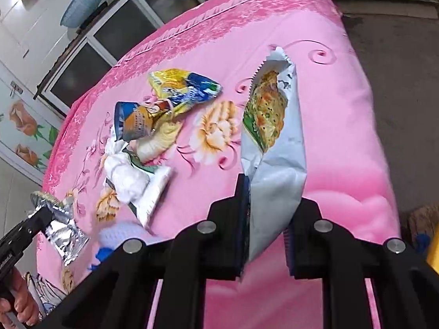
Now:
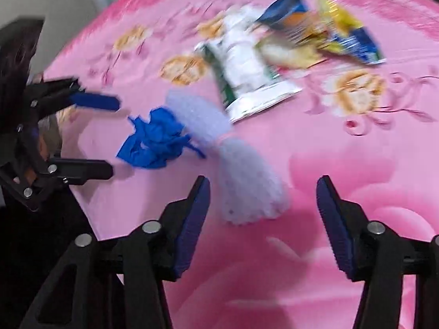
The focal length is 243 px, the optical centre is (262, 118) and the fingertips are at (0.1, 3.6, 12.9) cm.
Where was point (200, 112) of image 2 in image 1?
[121, 236]
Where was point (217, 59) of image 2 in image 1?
[114, 187]
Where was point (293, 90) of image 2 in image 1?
[165, 172]
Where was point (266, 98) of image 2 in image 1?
[153, 193]
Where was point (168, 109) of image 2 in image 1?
[105, 247]
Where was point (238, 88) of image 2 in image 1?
[132, 201]
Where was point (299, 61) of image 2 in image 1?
[164, 143]
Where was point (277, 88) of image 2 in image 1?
[155, 179]
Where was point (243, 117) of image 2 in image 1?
[149, 217]
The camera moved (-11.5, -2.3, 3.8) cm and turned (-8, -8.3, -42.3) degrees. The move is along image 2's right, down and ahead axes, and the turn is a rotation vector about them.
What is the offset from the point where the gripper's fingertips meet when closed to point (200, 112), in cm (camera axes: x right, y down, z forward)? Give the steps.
Match in image 1: (121, 236)
Lens distortion: too large to triangulate
Depth by eye ≈ 21.5 cm
Right of the camera ≈ -5.7 cm
Down from the camera ≈ -0.5 cm
From the fingertips = (right, down, depth) − fingertips = (-5.7, -0.5, 21.5) − (0.1, 3.6, 12.9) = (-5.8, -4.1, 8.6) cm
Between the fingers? no
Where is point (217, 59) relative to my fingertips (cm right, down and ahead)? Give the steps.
Match in image 1: (114, 187)
Lens distortion: too large to triangulate
Depth by eye ≈ 29.3 cm
Right of the camera ≈ -5.6 cm
Down from the camera ≈ -7.3 cm
From the fingertips = (right, down, depth) − fingertips = (-5.6, -7.3, 29.3) − (0.1, 3.6, 12.9) = (-5.7, -10.9, 16.4) cm
Between the fingers? no
